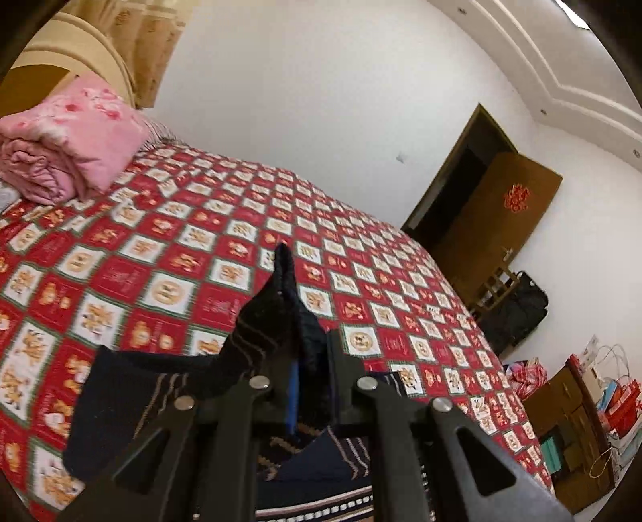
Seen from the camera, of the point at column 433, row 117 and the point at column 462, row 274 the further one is the point at column 462, row 274.
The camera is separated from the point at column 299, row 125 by 5.5 feet.
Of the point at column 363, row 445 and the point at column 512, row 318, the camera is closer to the point at column 363, row 445.
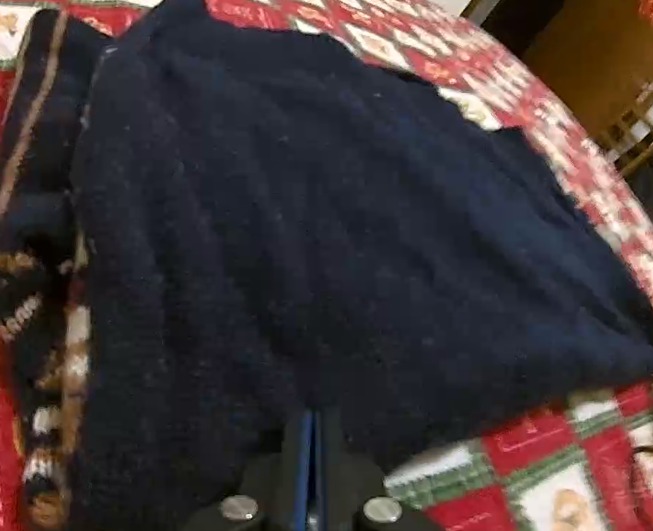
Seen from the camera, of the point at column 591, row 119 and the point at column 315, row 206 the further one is the point at column 591, row 119.
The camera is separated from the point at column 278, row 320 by 0.4 feet.
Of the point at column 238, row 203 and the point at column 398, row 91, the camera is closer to the point at column 238, row 203.
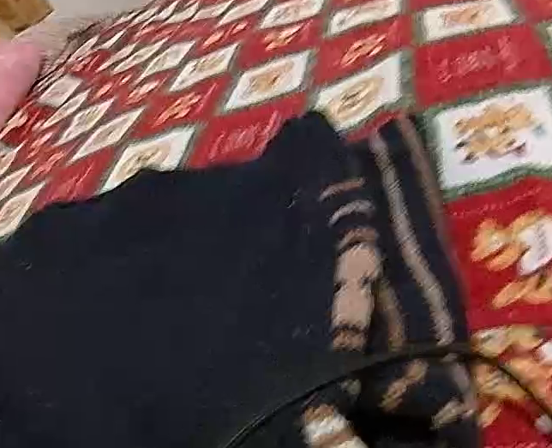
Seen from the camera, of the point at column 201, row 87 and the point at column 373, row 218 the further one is the point at column 201, row 87.
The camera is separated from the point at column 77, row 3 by 5.9 feet.
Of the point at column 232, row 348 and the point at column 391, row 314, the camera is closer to the point at column 391, row 314.
